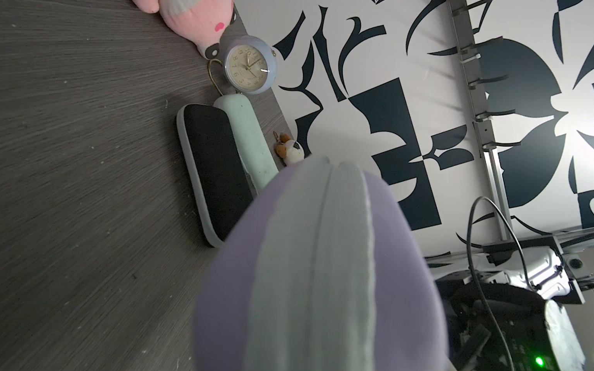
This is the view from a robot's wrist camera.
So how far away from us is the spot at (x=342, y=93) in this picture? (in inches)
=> 25.8 inches.
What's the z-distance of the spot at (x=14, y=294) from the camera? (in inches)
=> 7.5 inches.
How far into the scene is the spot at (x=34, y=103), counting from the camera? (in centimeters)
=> 21.9 centimeters.
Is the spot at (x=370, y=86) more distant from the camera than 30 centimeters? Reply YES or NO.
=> YES.
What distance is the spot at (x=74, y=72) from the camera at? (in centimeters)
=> 24.9 centimeters.
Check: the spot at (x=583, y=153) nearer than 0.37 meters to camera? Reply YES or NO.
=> NO.
